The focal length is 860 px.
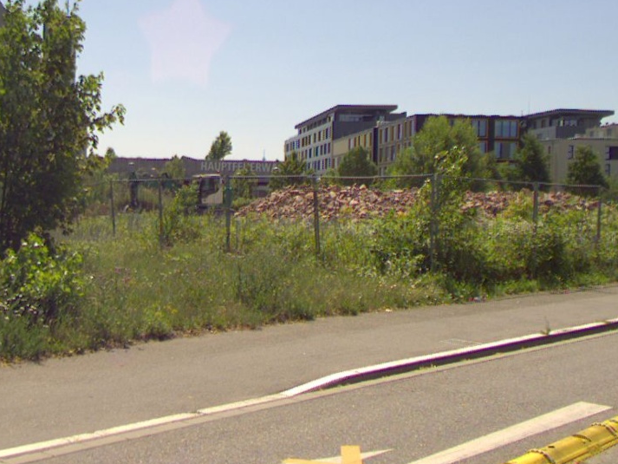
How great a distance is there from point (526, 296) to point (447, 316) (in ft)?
12.0

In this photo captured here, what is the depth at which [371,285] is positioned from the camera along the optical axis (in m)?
13.1

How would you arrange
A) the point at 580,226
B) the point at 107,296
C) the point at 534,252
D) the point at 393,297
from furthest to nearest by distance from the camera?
the point at 580,226 → the point at 534,252 → the point at 393,297 → the point at 107,296

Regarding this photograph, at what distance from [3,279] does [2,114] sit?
7.50 meters

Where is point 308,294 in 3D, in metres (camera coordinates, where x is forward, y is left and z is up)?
(11.55, 0.06, -0.78)

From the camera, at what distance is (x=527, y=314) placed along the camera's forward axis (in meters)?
12.8

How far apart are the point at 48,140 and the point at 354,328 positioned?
803cm

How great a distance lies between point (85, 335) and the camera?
835 centimetres

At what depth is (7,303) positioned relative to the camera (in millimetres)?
8167

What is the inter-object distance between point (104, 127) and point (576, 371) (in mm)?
10613

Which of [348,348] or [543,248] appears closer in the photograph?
[348,348]

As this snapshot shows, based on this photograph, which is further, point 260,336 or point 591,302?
point 591,302

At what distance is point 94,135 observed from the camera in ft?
53.2

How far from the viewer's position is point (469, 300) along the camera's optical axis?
14.4 metres

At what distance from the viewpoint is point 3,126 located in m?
16.6

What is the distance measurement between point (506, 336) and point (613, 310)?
12.7ft

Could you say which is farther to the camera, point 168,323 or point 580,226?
point 580,226

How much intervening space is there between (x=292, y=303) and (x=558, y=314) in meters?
3.99

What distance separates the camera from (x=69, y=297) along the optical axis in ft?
29.3

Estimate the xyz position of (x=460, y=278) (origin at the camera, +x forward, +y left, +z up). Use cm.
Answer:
(1553, -246, -75)

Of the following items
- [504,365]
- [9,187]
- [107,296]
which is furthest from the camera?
[9,187]

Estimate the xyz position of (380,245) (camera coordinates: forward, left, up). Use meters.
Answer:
(15.88, -1.18, -0.23)

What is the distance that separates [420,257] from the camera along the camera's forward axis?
1520 centimetres
